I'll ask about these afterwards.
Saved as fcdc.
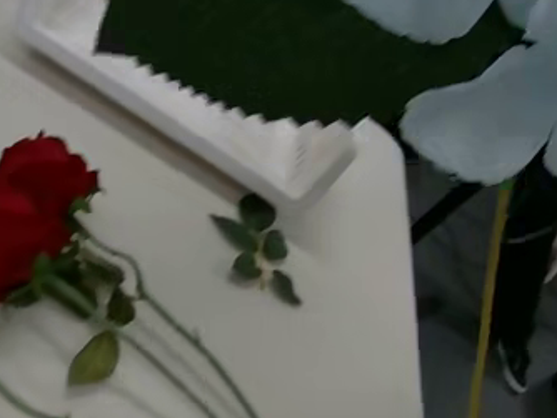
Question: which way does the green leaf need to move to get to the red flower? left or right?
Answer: Left

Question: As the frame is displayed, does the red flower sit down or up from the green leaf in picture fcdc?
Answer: Up

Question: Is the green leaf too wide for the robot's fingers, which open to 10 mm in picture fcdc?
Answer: Yes

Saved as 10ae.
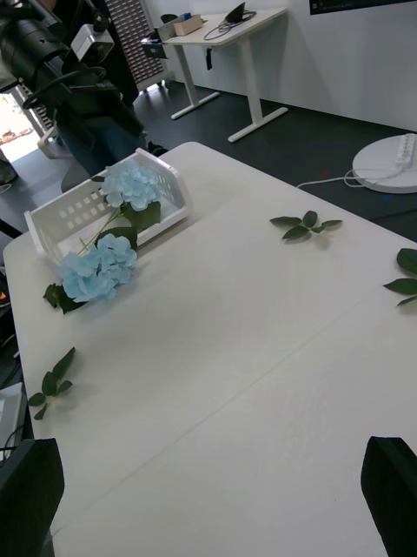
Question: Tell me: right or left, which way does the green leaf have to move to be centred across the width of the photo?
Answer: Right

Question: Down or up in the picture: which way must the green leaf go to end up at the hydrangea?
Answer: Up

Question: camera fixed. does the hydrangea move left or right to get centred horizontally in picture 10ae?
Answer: Right

